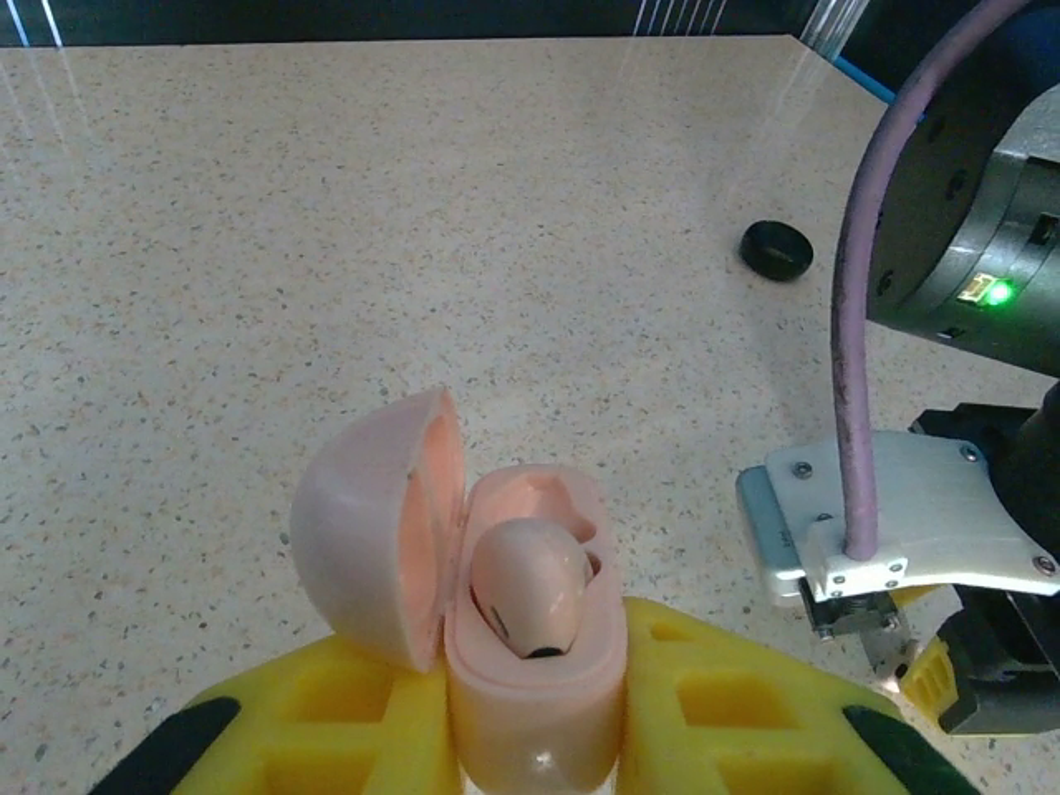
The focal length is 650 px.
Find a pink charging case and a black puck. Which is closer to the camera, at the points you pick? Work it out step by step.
Pink charging case: at (539, 671), depth ≈ 6.4 cm
Black puck: at (775, 249), depth ≈ 43.0 cm
Comparison: 6.4 < 43.0
Closer: pink charging case
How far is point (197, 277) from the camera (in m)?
0.331
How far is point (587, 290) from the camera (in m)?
0.390
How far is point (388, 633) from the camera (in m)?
0.063
